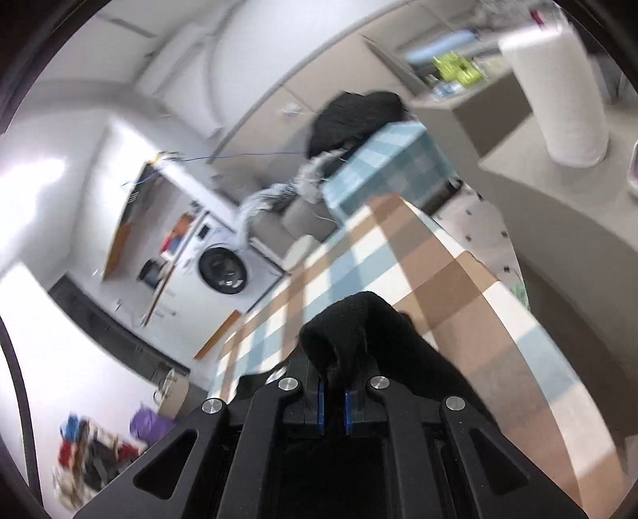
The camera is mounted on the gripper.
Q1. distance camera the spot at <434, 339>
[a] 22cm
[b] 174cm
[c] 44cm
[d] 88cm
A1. a

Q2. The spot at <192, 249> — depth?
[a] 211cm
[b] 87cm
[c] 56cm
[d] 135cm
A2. a

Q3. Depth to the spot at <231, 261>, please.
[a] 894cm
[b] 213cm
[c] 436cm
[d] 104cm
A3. b

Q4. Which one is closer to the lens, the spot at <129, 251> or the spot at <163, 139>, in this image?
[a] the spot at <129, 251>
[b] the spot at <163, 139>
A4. b

